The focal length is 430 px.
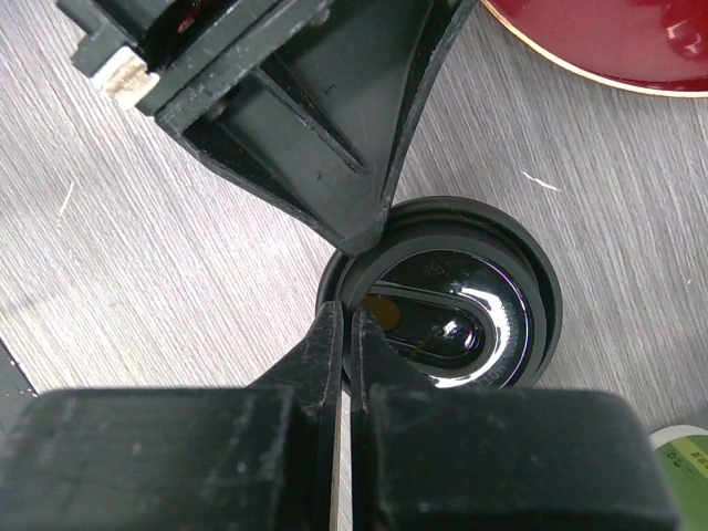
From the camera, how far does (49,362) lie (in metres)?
0.306

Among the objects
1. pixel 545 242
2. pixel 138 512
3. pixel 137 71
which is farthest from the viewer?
pixel 545 242

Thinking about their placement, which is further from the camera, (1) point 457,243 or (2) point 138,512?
(1) point 457,243

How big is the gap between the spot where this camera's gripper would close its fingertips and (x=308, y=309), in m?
0.137

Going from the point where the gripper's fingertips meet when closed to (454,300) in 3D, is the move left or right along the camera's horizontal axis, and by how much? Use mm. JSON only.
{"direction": "right", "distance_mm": 36}

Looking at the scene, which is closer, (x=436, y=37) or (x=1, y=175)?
(x=436, y=37)

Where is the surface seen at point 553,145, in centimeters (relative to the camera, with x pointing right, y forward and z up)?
(11.4, 24.8, 6.9)

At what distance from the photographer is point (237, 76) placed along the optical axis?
7.8 centimetres

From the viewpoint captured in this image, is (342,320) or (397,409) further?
(342,320)

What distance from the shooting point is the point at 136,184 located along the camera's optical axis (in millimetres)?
269

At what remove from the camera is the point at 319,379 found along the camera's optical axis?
83 millimetres

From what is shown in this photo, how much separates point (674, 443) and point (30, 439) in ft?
1.128

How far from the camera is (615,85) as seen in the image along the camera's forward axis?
214 mm

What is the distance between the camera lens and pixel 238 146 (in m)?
0.103

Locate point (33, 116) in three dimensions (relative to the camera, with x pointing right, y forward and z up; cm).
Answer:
(-19.7, 26.3, 9.1)

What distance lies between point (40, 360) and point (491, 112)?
0.345 metres

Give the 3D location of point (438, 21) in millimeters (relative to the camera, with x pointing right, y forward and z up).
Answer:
(17, 89, 51)

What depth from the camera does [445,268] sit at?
0.475ft

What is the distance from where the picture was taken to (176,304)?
288mm

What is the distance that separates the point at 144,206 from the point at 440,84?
0.195 metres

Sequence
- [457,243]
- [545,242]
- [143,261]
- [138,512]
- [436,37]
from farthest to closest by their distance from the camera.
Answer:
[143,261] > [545,242] > [457,243] > [436,37] > [138,512]

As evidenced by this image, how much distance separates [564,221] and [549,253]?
0.069ft

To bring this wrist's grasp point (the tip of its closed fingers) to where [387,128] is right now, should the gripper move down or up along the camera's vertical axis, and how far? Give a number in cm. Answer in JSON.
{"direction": "up", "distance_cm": 5.2}

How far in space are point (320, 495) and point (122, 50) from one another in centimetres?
7.5

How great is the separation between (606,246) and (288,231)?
0.638 ft

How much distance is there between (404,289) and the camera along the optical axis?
0.145m

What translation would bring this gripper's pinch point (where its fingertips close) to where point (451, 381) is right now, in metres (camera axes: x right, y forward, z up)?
(0.037, 0.003, -0.023)
